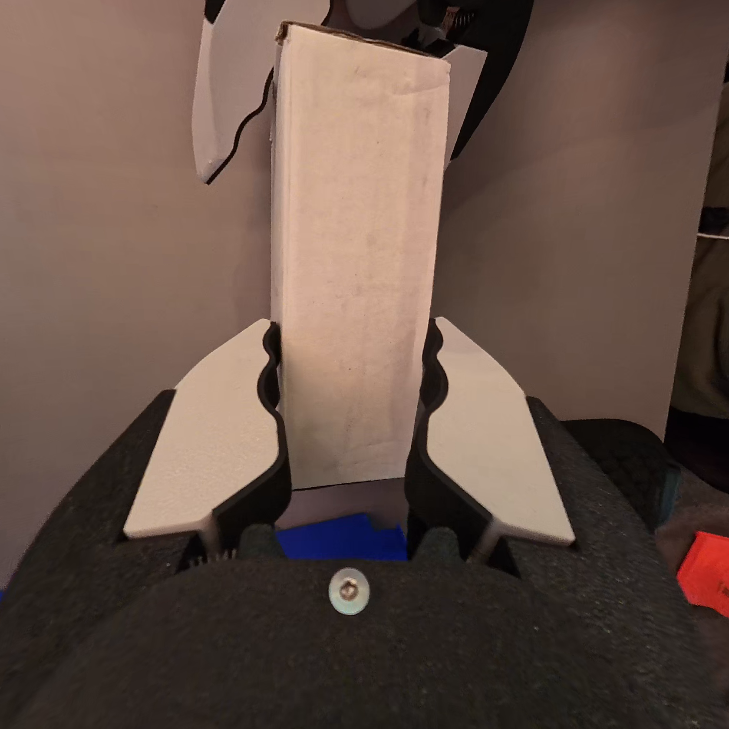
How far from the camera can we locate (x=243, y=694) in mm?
42

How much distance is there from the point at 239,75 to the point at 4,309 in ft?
0.635

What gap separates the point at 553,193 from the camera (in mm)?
243

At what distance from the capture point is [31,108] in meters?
0.173

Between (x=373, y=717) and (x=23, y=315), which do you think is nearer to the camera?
(x=373, y=717)

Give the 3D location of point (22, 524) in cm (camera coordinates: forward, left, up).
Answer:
(22.4, 22.0, -10.2)

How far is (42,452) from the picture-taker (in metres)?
0.216

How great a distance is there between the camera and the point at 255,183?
0.668 ft

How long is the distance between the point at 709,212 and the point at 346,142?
35.3 cm

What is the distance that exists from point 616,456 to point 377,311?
26.6cm

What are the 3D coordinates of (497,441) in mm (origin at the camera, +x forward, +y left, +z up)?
(80, -29, -17)

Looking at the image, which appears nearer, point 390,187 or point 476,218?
point 390,187

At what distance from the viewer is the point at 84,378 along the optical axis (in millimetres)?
211

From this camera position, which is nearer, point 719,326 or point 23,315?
point 23,315

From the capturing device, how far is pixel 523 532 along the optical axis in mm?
64

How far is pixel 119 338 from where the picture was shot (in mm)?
209

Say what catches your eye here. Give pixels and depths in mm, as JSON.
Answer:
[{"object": "long white mailer box", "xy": [356, 244], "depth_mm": 114}]

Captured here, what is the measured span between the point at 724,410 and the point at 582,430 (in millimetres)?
230
